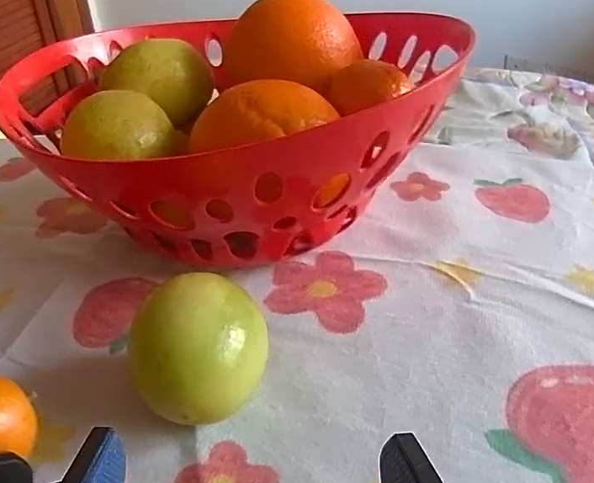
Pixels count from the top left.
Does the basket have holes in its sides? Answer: Yes, the basket has holes in its sides.
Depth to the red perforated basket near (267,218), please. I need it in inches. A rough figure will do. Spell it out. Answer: eight inches
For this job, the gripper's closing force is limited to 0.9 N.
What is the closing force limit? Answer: The closing force limit is 0.9 N.
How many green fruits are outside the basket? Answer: Just one.
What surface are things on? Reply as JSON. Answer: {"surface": "table with a white patterned tablecloth"}
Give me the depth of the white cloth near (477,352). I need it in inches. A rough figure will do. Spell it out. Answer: eight inches
